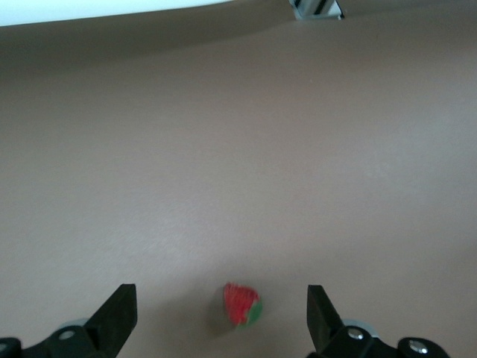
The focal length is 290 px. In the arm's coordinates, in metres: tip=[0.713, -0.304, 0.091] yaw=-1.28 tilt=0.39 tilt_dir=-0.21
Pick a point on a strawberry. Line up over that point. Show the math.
Strawberry: at (242, 301)
Going straight down, the gripper lands at: (209, 279)
Error right in the image ≈ 0.027 m
Error up in the image ≈ -0.018 m
Image right, in the arm's axes = (cos(yaw), sin(yaw)) = (cos(-1.28), sin(-1.28)) = (0.287, -0.958)
Image up, in the arm's axes = (-sin(yaw), cos(yaw)) = (0.958, 0.287)
Move = error right * image right + error up * image up = 0.027 * (0.287, -0.958) + (-0.018) * (0.958, 0.287) = (-0.009, -0.031) m
Goal = tip + move = (0.713, -0.304) + (-0.009, -0.031) = (0.704, -0.335) m
Length of the move = sqrt((-0.009)^2 + (-0.031)^2) = 0.032 m
Lined up to begin with (within 0.02 m)? 0.032 >= 0.02, so no
